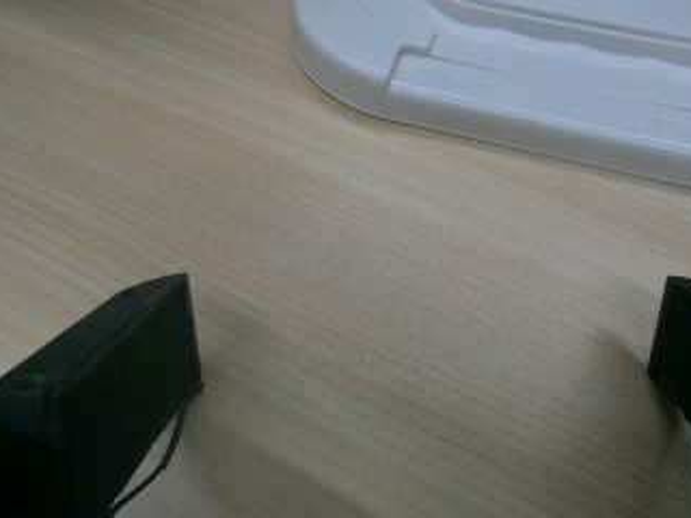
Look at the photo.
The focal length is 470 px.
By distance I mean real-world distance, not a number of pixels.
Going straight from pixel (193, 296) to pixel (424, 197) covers 59 mm.
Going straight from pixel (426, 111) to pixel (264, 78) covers 49 mm.
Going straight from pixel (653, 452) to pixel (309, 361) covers 70 mm.
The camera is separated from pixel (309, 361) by 99 mm.
